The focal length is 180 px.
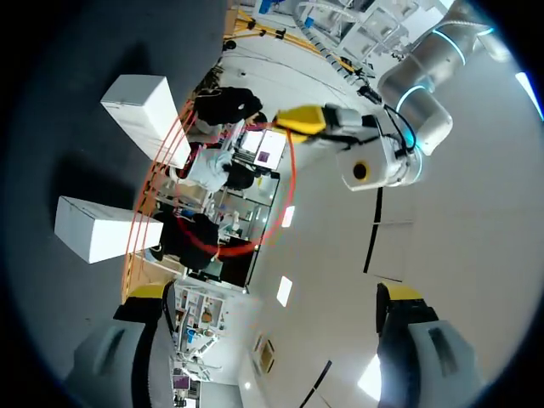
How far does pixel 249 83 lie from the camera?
2415mm

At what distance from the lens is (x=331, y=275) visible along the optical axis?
7.864 ft

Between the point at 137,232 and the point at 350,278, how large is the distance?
90.38 inches

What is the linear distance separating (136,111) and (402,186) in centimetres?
220.7

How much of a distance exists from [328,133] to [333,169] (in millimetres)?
3545

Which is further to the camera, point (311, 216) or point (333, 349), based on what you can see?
point (311, 216)

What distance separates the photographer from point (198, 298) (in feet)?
12.634

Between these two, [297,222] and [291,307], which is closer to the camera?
[291,307]

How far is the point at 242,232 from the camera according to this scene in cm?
586.7

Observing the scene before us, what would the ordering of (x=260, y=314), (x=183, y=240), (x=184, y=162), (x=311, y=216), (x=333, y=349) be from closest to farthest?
1. (x=184, y=162)
2. (x=183, y=240)
3. (x=333, y=349)
4. (x=311, y=216)
5. (x=260, y=314)

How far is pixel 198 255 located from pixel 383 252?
184.7cm

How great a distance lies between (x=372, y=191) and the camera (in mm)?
2168

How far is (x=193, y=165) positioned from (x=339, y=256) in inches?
86.50

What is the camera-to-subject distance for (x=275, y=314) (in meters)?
3.524

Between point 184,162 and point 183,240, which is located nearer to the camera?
point 184,162

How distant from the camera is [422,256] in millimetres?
1176

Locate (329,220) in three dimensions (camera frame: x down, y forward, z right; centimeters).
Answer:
(22.4, 303.5, 92.3)

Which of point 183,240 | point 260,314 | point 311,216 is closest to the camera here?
point 183,240

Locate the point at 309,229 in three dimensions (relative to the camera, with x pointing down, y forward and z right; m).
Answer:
(0.439, 3.635, 0.686)

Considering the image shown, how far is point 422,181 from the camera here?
4.564 ft

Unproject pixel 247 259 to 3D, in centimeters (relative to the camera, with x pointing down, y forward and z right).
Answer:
(65.9, 219.4, -36.4)

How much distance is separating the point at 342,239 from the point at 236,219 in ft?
6.172

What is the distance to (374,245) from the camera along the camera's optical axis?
72.78 inches
